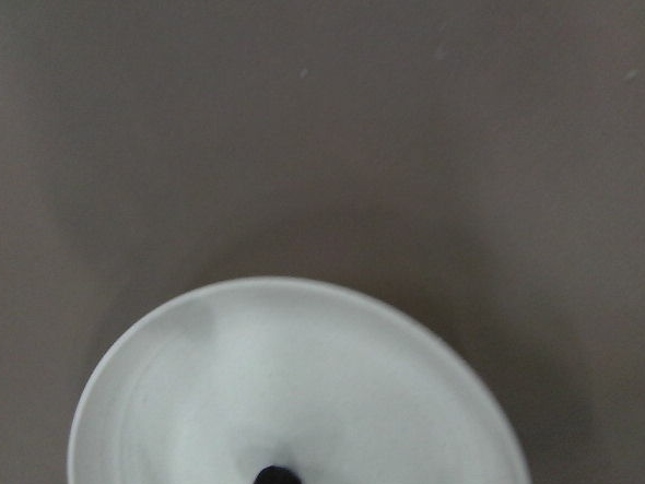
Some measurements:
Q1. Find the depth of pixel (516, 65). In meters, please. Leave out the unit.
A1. 0.170

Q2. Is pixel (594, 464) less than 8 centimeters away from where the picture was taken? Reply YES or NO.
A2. NO.

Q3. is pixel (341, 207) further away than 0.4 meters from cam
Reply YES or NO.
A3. NO.

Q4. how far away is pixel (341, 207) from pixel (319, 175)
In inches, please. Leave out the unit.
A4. 0.6

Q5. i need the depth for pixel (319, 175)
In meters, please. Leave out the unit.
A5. 0.193

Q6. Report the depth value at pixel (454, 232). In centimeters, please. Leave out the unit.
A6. 18.6

